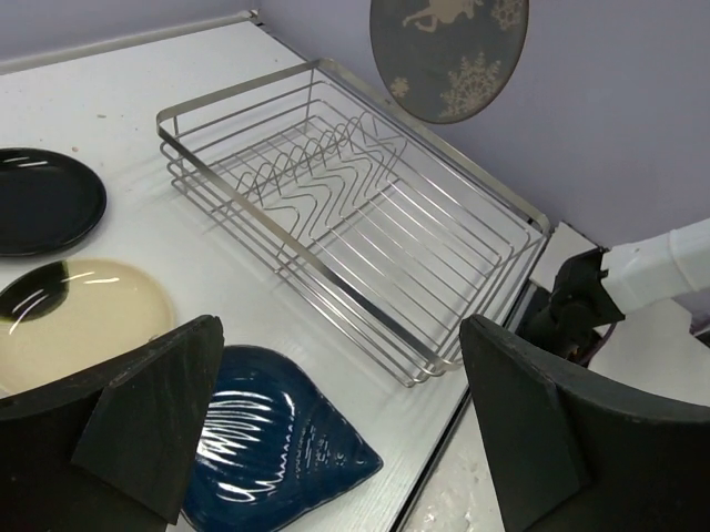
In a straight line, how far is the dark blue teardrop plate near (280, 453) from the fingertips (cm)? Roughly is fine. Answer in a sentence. The distance from the fingertips to the dark blue teardrop plate near (280, 453) is 27cm.
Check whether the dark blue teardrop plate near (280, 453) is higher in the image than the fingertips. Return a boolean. False.
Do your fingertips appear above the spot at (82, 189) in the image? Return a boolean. False.
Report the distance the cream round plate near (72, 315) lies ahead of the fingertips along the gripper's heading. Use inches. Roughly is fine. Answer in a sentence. The forward offset of the cream round plate near (72, 315) from the gripper's fingertips along the gripper's pointing direction is 6in.
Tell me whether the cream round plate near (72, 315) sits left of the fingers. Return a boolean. True
